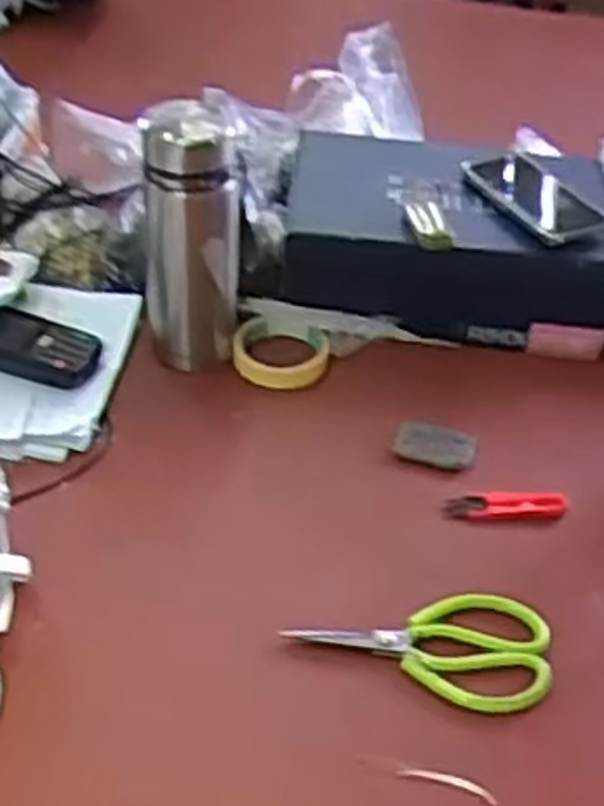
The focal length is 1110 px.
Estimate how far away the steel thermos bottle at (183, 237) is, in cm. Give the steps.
Endpoints: (185, 101), (193, 372)
True span ≈ 24.0 cm
Span in the image = sqrt((193 - 185)^2 + (372 - 101)^2) = 271 px
Distance = focal length * true span / span in the image = 1110 * 24.0 / 271 = 98.3 cm
